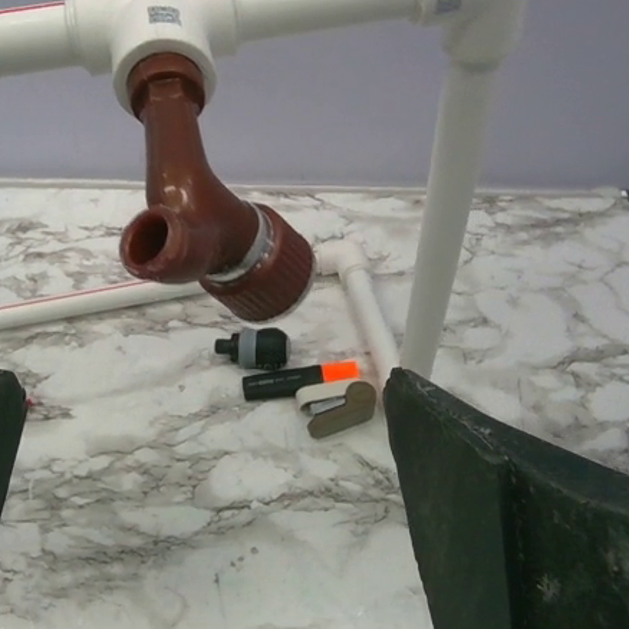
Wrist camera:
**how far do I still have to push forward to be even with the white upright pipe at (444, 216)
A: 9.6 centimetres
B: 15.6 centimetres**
B

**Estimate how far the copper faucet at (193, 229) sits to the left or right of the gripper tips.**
Left: 0.3 centimetres.

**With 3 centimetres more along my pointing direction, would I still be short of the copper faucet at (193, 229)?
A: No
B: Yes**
B

